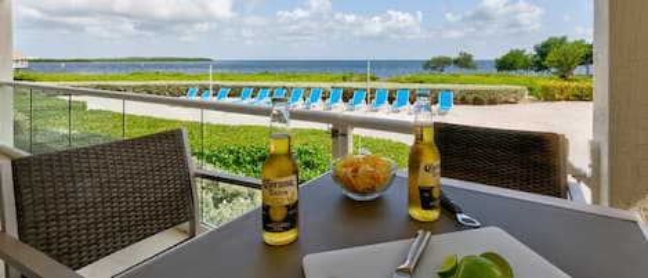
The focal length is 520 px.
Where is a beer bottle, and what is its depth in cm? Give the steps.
Location: (279, 181)
Edges: (279, 98), (279, 244)
Size in the image = 244 - 98 = 146 px
Physical size ≈ 24.4 cm
Depth = focal length · physical size / size in the image = 520 · 24.4 / 146 = 86.9 cm
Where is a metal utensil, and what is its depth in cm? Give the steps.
Location: (458, 212)
Edges: (441, 197), (478, 227)
Size in the image = √((478 - 441)² + (227 - 197)²) = 48 px
Physical size ≈ 8.7 cm
Depth = focal length · physical size / size in the image = 520 · 8.7 / 48 = 94.2 cm
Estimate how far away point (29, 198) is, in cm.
98.0
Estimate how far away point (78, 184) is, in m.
1.028
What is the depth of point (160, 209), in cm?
114.4
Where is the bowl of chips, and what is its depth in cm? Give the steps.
Location: (364, 176)
Edges: (332, 174), (393, 176)
Size in the image = √((393 - 332)² + (176 - 174)²) = 61 px
Physical size ≈ 11.6 cm
Depth = focal length · physical size / size in the image = 520 · 11.6 / 61 = 98.9 cm
